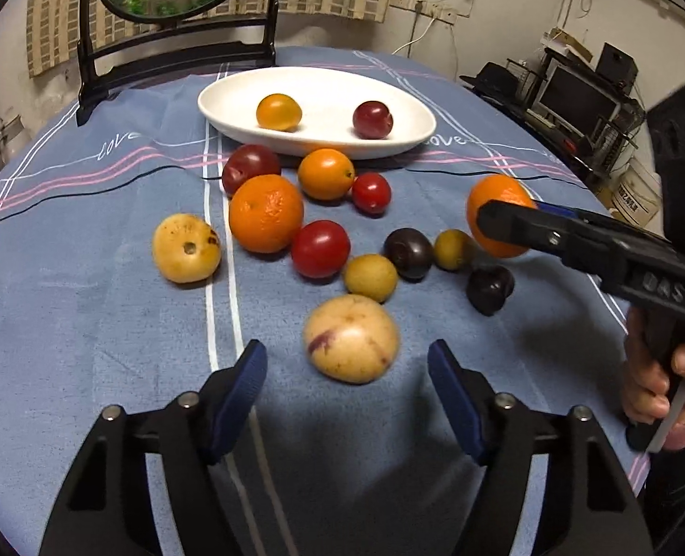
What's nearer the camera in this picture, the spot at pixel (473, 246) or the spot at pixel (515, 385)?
spot at pixel (515, 385)
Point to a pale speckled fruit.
(352, 339)
